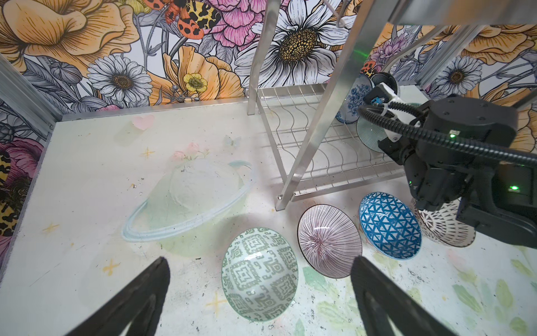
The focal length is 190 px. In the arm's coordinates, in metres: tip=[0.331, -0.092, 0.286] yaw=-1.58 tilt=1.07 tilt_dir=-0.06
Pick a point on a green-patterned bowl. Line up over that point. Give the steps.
Green-patterned bowl: pixel (260, 271)
Spot straight below the gripper: (244, 291)
Offset right in the picture: about 0.027 m
Offset up in the picture: about 0.028 m
Picture right, in the arm's axes = (cos(yaw), sin(yaw)) = (cos(-1.58), sin(-1.58)) = (-0.009, -1.000)
Picture up, in the arm's axes = (-sin(yaw), cos(yaw)) = (1.000, -0.009)
Move = offset right * picture right + offset up * picture up = 0.027 * (-0.009, -1.000) + 0.028 * (1.000, -0.009) = (0.028, -0.027) m
Goal = tip + move = (0.331, -0.092) + (0.028, -0.027) = (0.359, -0.119) m
Length of the move = sqrt(0.028^2 + (-0.027)^2) = 0.039 m
Already lined up (within 0.02 m)? 0.039 >= 0.02, so no
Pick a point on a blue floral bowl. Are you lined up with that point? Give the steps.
Blue floral bowl: pixel (388, 222)
Spot straight below the gripper: (244, 291)
Offset right in the picture: about 0.294 m
Offset up in the picture: about 0.111 m
Picture right, in the arm's axes = (cos(yaw), sin(yaw)) = (cos(-1.58), sin(-1.58)) = (-0.009, -1.000)
Picture up, in the arm's axes = (-sin(yaw), cos(yaw)) = (1.000, -0.009)
Move = offset right * picture right + offset up * picture up = 0.294 * (-0.009, -1.000) + 0.111 * (1.000, -0.009) = (0.108, -0.295) m
Goal = tip + move = (0.331, -0.092) + (0.108, -0.295) = (0.439, -0.387) m
Length of the move = sqrt(0.108^2 + (-0.295)^2) = 0.314 m
Lined up (within 0.02 m)? 0.314 >= 0.02, so no
